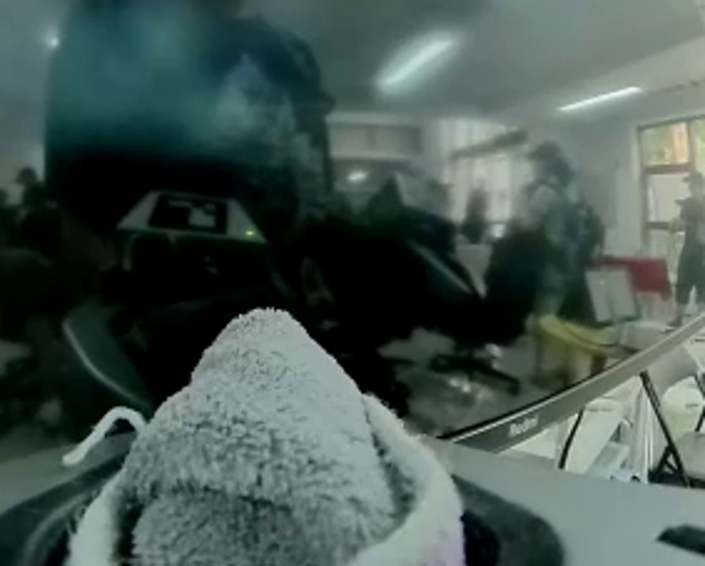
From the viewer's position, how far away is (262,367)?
0.273ft

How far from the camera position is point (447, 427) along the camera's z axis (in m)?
0.154

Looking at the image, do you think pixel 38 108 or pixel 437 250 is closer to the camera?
pixel 38 108

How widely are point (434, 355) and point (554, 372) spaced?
3.31 inches

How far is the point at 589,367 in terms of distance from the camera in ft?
0.674

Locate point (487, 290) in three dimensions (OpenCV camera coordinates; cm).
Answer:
(5.5, 0.3, 15.7)

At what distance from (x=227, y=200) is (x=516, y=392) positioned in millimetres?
152

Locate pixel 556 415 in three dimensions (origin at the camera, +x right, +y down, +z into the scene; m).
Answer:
(0.108, 0.069, 0.191)

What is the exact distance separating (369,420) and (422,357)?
0.058 metres

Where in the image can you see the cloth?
(262, 474)

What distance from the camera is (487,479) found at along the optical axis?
0.085 meters

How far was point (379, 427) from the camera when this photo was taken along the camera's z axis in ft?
0.289

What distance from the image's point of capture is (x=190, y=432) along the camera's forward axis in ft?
0.207

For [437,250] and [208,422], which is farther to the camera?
[437,250]

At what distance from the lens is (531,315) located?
174 mm

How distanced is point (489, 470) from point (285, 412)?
5.2 centimetres

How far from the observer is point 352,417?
0.277 ft
